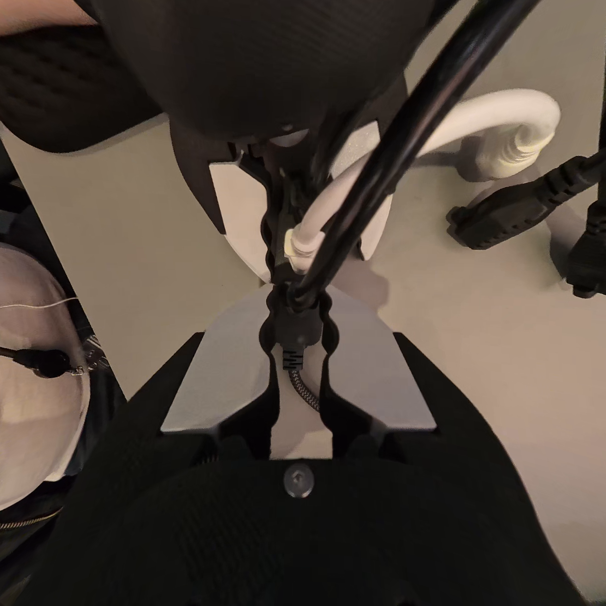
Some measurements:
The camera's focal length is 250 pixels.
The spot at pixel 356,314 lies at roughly 0.106 m from the camera.
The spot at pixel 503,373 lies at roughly 0.200 m from the camera.
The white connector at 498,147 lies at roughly 0.143 m from the camera.
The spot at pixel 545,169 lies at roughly 0.177 m from the camera.
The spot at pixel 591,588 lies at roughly 0.220 m from the camera.
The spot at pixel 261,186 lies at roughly 0.130 m from the camera.
